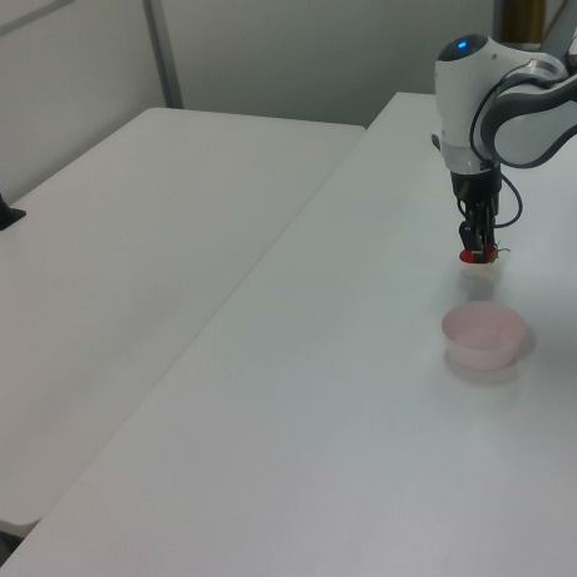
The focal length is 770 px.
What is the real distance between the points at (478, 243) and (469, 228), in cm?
3.5
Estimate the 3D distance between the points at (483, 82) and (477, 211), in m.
0.208
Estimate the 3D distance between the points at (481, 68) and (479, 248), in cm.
28.7
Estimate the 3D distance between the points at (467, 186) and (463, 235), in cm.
7.6
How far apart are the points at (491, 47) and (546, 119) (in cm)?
14.5
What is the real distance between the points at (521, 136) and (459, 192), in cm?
21.3
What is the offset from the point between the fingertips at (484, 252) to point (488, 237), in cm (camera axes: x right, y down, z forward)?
0.7, -2.5, 0.4
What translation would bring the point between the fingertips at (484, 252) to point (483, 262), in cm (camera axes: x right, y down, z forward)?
-0.6, 1.7, -2.1
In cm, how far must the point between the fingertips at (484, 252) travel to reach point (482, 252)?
4.1
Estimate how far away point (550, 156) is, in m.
0.969
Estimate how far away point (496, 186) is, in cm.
113.5
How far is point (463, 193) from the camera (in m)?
1.141
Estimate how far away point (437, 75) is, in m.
1.032
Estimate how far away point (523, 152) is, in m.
0.956
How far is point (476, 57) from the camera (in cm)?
99.4
